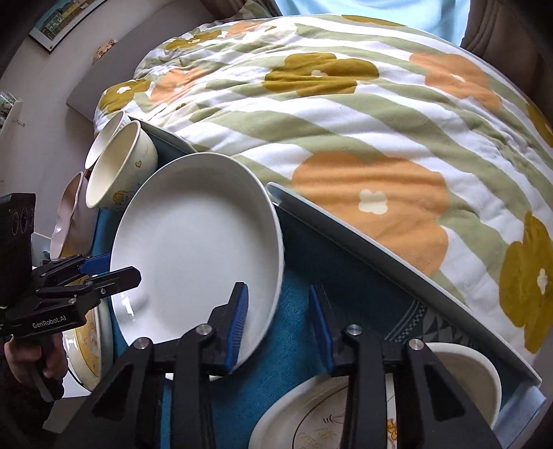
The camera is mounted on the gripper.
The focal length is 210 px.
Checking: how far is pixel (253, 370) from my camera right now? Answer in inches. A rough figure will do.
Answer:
5
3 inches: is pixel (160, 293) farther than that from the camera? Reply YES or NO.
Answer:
YES
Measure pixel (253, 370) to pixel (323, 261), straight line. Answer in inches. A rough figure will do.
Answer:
4
